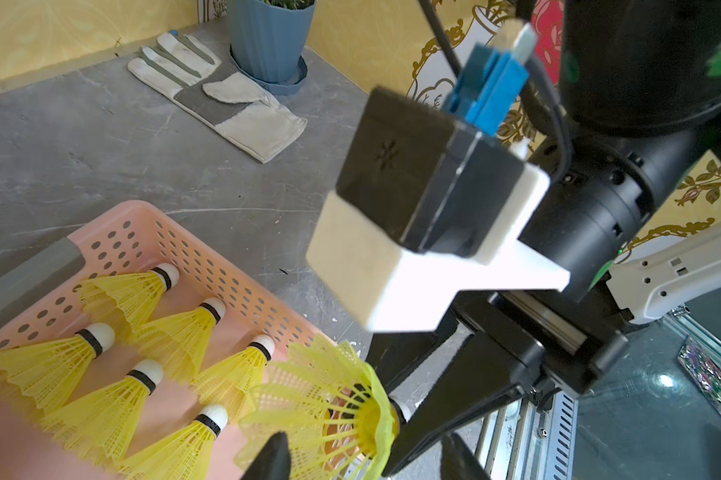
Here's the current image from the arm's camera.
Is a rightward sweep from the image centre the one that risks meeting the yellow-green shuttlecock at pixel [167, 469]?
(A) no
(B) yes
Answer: (A)
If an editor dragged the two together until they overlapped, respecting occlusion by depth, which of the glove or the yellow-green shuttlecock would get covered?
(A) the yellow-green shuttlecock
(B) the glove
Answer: (B)
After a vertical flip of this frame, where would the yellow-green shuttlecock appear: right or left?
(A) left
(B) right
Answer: (A)
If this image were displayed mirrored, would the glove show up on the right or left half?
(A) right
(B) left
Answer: (A)
